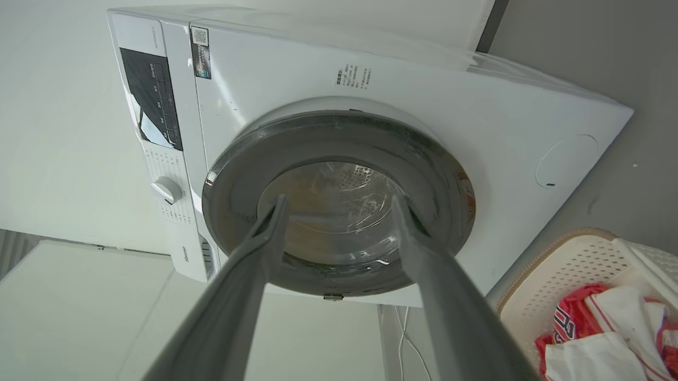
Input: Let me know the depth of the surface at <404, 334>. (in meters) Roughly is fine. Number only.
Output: 1.28
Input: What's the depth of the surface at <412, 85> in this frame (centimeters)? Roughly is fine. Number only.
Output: 38
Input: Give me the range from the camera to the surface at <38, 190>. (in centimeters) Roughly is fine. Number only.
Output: 140
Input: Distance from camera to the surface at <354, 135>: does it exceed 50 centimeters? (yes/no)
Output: no
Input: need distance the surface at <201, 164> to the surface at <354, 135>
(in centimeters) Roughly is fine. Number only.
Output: 29
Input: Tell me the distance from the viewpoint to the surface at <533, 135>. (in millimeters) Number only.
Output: 427
